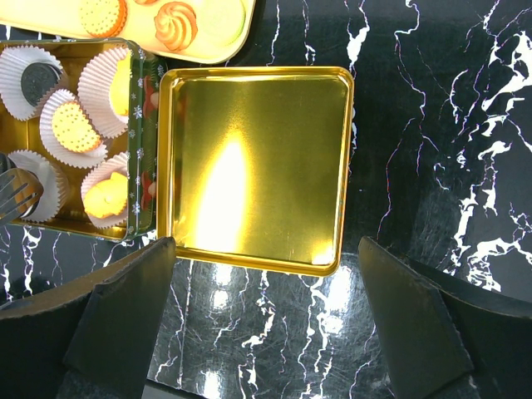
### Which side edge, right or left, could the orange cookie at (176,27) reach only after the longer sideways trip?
Right.

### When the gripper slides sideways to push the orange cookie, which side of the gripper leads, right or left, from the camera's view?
Left.

